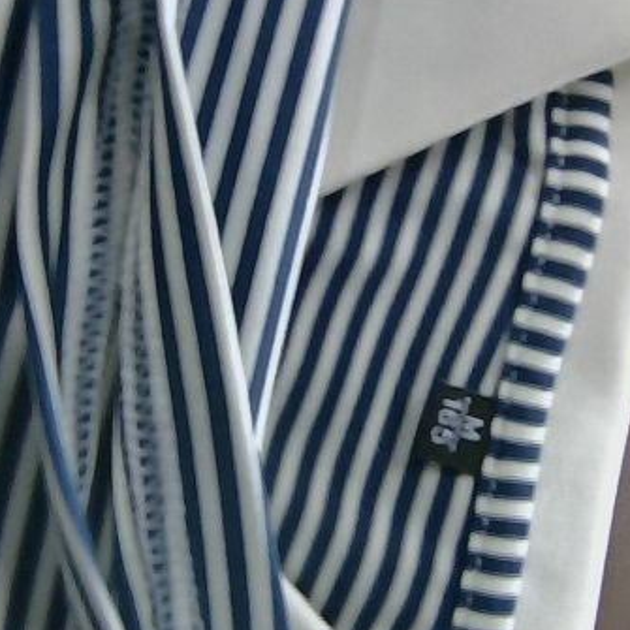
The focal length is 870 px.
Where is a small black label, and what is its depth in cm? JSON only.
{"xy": [454, 422], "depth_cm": 15.6}
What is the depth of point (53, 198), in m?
0.137
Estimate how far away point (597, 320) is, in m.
0.165
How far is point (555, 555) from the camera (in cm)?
16.1
